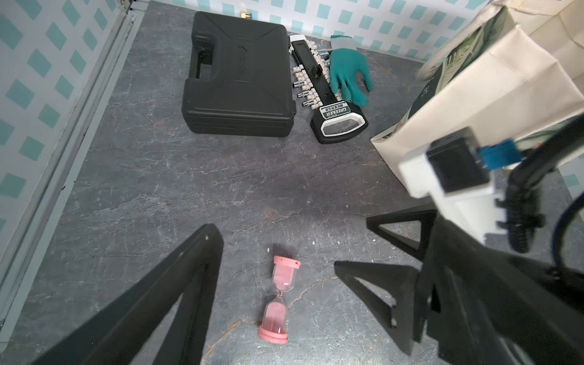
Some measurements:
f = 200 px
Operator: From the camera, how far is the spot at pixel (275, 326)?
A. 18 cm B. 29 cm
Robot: B
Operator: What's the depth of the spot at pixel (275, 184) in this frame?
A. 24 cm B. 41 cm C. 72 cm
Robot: B
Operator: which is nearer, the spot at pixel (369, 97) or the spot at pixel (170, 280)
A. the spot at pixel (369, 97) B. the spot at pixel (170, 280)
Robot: B
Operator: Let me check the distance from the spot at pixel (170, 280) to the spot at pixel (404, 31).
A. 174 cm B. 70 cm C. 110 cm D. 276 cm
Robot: B
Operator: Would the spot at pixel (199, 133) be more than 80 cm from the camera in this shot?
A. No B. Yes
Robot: A
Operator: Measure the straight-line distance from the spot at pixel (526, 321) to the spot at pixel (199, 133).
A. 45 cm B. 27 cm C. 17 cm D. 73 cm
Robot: A
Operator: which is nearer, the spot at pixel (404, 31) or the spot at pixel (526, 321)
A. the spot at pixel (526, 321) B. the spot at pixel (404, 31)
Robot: A
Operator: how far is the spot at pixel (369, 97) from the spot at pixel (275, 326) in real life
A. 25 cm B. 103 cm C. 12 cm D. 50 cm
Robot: D
